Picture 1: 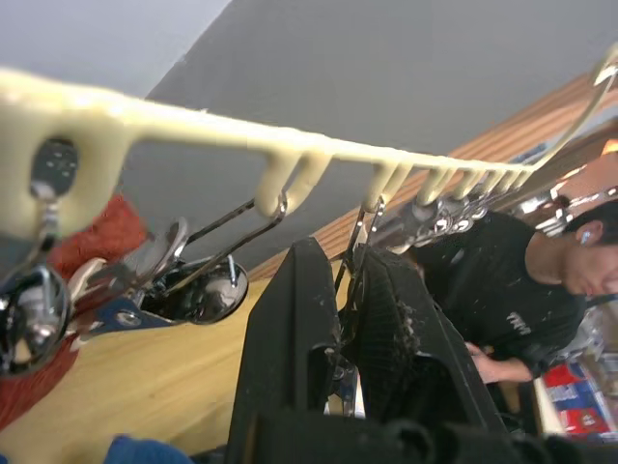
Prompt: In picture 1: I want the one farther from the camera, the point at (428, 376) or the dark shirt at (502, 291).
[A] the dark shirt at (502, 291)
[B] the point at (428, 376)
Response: [A]

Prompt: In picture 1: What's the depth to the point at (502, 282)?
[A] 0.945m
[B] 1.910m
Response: [A]

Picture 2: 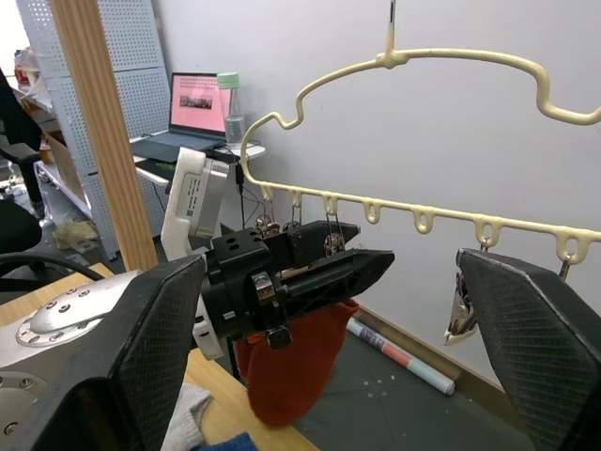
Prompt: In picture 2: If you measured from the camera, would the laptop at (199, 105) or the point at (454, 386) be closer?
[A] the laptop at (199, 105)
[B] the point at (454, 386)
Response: [B]

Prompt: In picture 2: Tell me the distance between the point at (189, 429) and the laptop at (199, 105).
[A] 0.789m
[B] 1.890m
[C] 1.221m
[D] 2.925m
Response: [C]

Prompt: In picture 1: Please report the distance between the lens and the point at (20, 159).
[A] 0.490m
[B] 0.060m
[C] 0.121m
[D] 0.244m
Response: [B]

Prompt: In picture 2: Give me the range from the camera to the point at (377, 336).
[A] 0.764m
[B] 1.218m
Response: [B]

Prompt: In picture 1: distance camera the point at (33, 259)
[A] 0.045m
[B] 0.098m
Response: [B]

